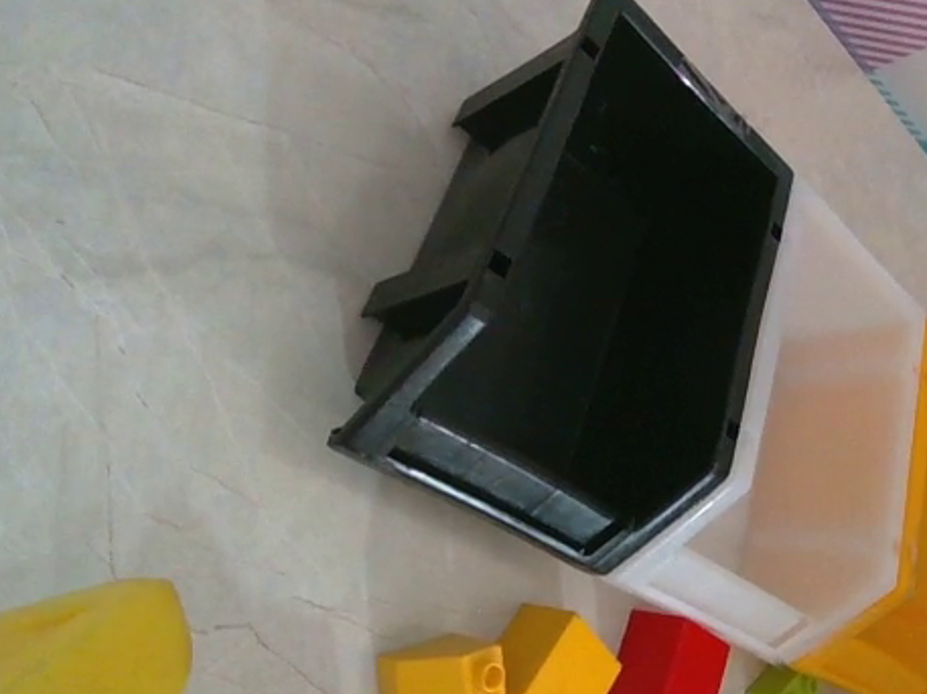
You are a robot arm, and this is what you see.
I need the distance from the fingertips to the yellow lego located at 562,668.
8 inches, roughly.

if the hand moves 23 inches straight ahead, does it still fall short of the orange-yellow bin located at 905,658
No

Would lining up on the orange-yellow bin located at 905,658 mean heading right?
Yes

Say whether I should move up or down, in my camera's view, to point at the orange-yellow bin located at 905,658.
Should be down.

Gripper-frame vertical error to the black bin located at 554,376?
You'd move 4 inches down.

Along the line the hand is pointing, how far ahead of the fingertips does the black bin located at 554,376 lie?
Roughly 9 inches.

